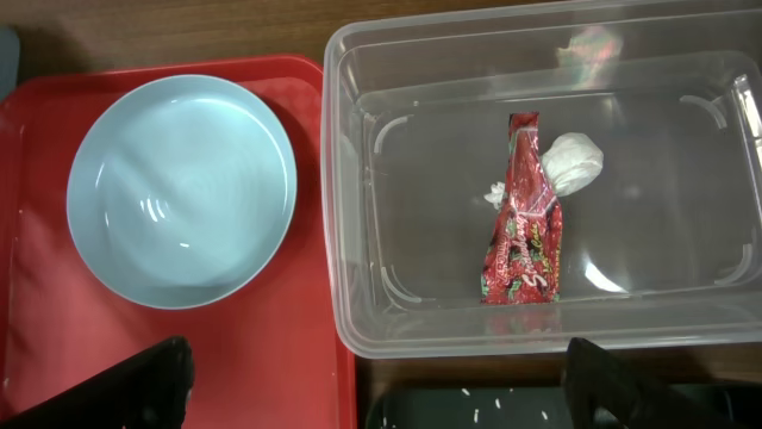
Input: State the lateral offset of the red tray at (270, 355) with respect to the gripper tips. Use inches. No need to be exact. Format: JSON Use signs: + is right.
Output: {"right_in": -3}
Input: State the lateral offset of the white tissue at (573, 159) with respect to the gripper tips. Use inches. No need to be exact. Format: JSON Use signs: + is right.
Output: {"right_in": 5}
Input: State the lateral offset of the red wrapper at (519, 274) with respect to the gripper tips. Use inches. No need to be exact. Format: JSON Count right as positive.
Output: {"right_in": 4}
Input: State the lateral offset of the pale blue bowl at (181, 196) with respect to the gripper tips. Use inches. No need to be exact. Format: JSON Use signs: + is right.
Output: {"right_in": -6}
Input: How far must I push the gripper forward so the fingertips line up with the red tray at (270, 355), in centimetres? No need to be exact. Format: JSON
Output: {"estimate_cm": 15}
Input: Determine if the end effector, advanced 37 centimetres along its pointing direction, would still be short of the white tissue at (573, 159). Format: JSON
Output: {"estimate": false}
